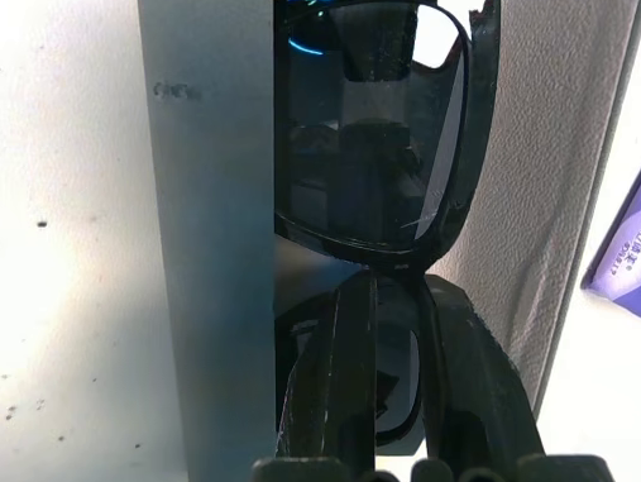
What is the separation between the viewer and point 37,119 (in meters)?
0.100

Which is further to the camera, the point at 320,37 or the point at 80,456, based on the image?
the point at 80,456

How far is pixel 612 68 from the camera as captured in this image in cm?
9.0

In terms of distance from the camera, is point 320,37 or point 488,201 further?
point 488,201

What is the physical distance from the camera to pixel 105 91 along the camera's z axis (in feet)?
0.338

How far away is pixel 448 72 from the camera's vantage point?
0.318 feet

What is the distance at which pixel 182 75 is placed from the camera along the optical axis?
0.288 ft

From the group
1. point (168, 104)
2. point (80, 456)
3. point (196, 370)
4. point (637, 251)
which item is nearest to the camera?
point (168, 104)

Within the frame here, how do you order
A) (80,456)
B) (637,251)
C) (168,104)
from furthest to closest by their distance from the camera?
(637,251) → (80,456) → (168,104)

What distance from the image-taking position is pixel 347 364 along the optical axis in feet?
0.286

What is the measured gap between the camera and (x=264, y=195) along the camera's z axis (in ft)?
0.322

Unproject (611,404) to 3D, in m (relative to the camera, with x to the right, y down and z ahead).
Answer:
(0.152, 0.085, 0.250)

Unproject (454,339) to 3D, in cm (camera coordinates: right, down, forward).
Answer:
(2.5, 1.8, 9.0)

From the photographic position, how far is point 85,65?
0.328 ft

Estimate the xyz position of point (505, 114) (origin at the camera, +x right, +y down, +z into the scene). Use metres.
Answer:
(0.044, -0.030, 0.117)

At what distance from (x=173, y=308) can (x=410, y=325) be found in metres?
0.054

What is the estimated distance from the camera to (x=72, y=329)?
0.120 meters

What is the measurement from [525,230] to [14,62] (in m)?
0.114

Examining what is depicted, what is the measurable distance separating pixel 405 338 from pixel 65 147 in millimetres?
86

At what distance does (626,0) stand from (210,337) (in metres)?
0.105

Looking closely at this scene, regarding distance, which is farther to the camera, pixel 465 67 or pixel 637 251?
pixel 637 251

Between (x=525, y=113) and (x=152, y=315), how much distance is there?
10.2 centimetres

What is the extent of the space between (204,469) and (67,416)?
3.7 cm
